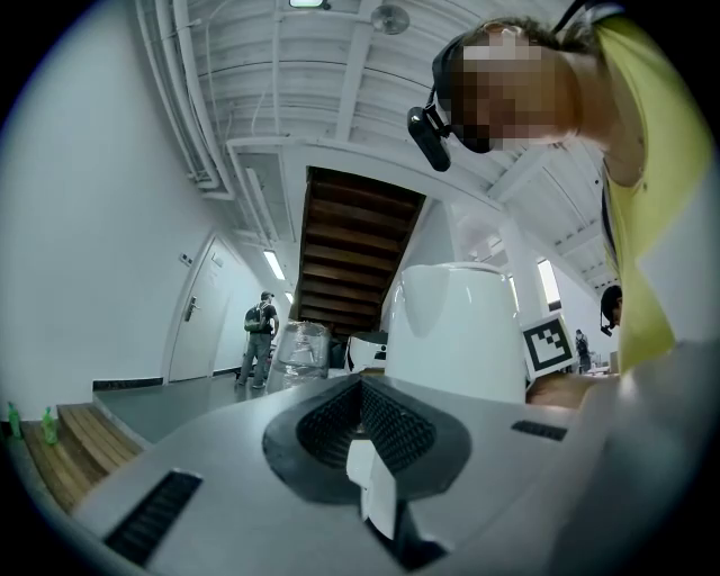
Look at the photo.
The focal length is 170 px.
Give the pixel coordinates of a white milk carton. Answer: No white milk carton visible.
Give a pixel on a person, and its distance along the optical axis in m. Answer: 260,336, 2.48 metres
